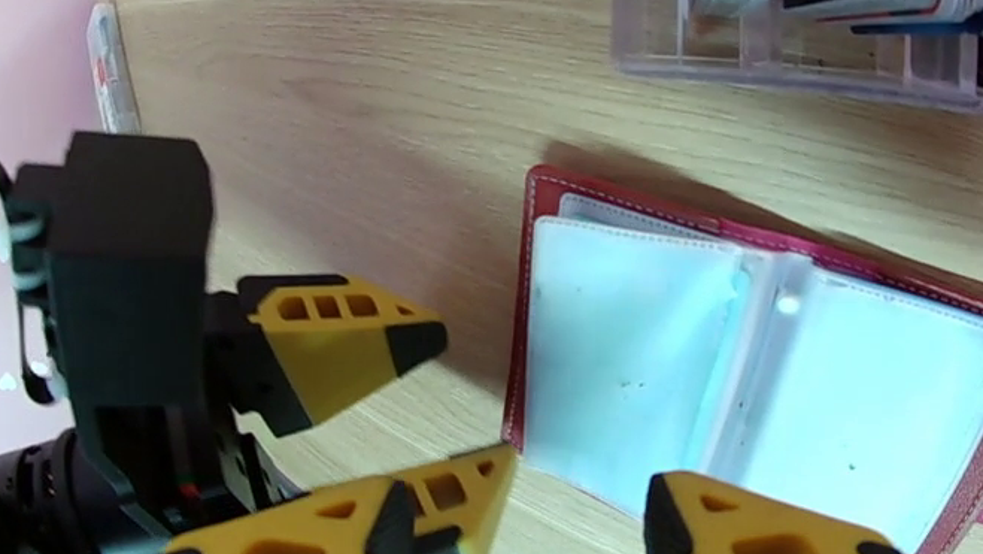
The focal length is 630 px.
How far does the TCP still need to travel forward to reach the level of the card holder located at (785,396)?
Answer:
I'd say 4.7 cm.
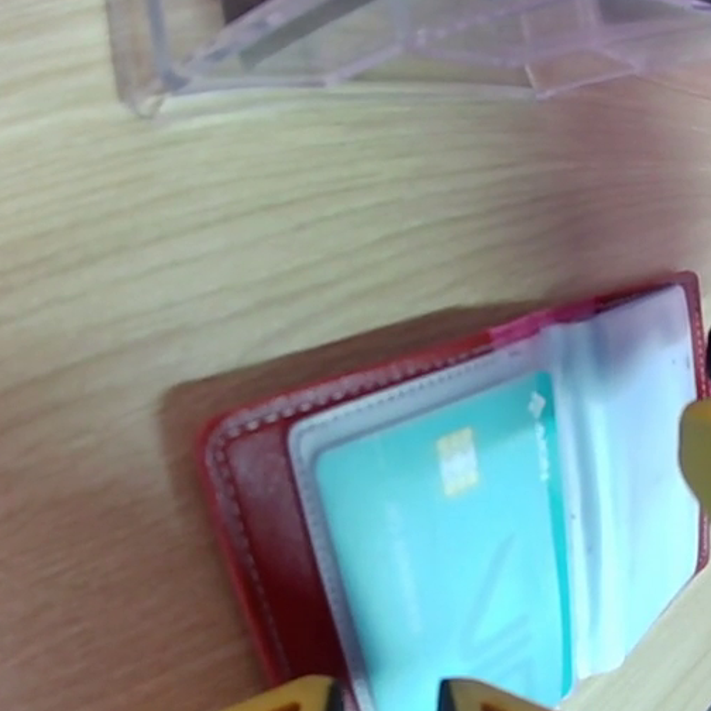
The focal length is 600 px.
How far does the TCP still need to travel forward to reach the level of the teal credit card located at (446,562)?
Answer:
I'd say 2.3 cm.
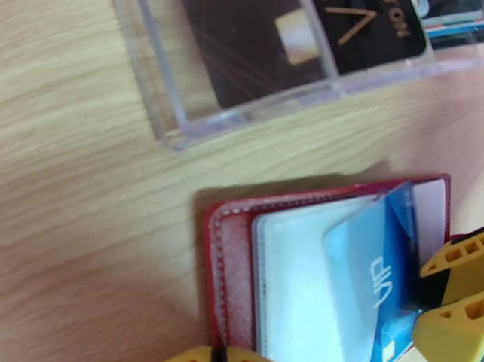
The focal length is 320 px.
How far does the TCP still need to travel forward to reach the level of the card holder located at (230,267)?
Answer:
I'd say 1.3 cm.
